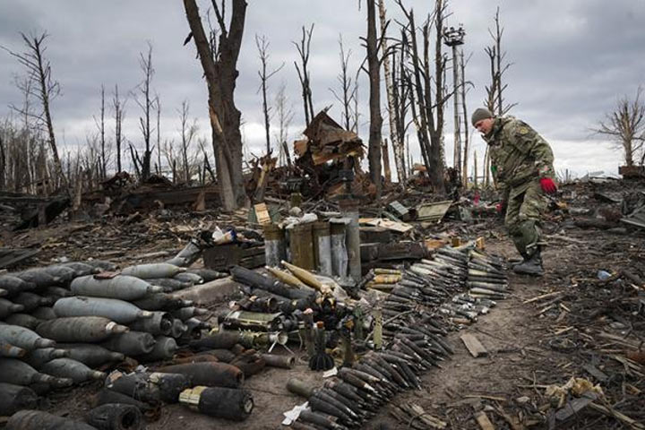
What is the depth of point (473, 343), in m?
4.46
